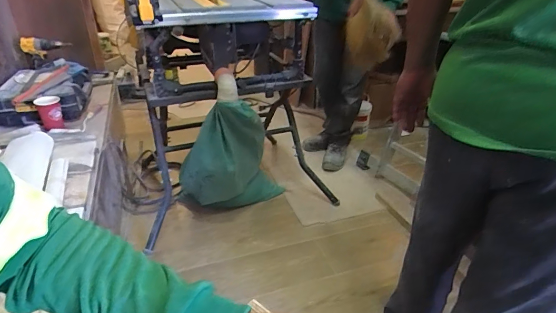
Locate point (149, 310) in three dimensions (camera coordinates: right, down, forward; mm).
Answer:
(-111, 132, 313)

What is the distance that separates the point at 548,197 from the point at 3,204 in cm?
66.2

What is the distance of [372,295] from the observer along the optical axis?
51.46 inches

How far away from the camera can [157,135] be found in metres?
1.522

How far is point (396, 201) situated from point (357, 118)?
2.516ft

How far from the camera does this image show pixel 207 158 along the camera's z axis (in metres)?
1.374

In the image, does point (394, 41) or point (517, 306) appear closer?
point (517, 306)

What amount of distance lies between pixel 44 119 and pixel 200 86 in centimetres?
60.8

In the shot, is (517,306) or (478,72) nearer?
(478,72)

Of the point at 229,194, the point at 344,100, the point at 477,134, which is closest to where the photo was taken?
the point at 477,134

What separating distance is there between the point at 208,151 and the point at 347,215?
0.717 meters

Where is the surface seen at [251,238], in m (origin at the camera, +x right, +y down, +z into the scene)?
(-0.108, 0.342, 1.509)

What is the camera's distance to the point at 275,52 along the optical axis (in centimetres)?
174.3

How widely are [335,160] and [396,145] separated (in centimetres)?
33.3

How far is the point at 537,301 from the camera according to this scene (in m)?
0.623

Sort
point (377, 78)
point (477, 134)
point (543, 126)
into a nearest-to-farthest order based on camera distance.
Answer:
1. point (543, 126)
2. point (477, 134)
3. point (377, 78)

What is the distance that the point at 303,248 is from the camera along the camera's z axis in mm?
1463

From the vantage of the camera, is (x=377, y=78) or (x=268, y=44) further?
(x=377, y=78)

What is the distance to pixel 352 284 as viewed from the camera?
4.453 ft

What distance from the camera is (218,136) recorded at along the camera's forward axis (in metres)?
1.338

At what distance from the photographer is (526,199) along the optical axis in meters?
0.568

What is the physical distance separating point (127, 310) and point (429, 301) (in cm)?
91.1

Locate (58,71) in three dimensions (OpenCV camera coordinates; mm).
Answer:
(-970, -374, 1611)
